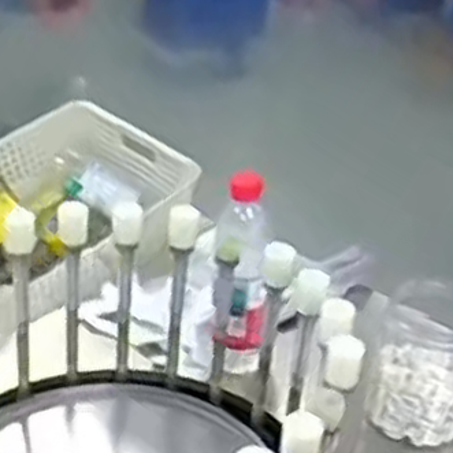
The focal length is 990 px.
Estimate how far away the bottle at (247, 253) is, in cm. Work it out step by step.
Edges: (243, 170), (238, 339)
Real size: about 17.5 cm
Apparent size = sqrt((243 - 238)^2 + (339 - 170)^2) = 169 px
Depth = focal length * real size / apparent size = 990 * 17.5 / 169 = 102.5 cm
